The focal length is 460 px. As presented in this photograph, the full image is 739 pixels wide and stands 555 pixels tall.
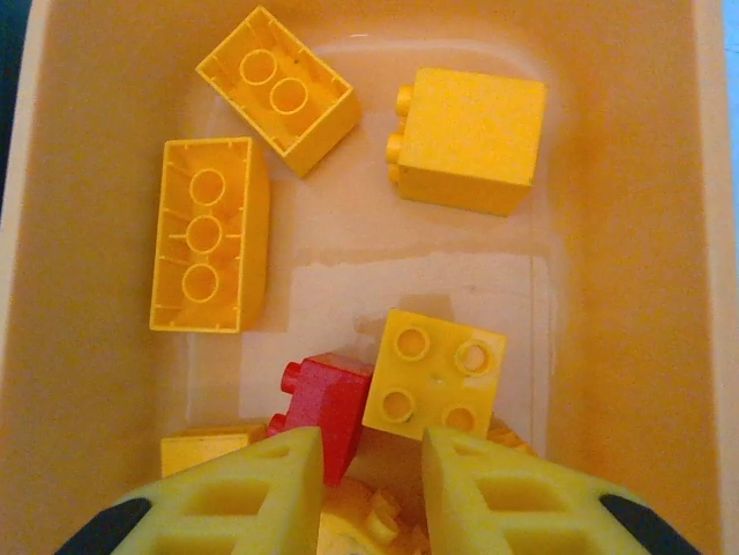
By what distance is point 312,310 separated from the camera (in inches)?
6.46

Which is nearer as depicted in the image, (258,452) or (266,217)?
(258,452)

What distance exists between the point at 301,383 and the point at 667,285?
0.094 metres

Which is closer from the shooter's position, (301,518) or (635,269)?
(301,518)

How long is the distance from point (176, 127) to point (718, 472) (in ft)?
0.598

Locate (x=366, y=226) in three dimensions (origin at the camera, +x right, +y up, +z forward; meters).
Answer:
(0.001, 0.019, 0.165)

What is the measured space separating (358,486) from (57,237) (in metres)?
0.115

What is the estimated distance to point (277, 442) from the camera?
0.082 meters

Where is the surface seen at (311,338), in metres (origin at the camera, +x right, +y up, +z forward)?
(-0.019, -0.021, 0.163)

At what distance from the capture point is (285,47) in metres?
0.154

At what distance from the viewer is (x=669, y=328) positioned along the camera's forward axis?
3.93 inches

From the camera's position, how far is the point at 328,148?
0.161m

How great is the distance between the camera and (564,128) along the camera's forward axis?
151 mm

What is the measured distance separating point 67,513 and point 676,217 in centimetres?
17.1

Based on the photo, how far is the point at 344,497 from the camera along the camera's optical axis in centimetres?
13.5

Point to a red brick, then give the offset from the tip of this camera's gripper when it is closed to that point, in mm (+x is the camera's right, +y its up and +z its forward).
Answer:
(326,397), offset (-12, 2, 34)

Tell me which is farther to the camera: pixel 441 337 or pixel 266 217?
pixel 266 217

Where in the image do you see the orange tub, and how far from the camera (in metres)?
(629, 231), 0.117 metres

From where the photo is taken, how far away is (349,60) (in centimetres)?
17.3
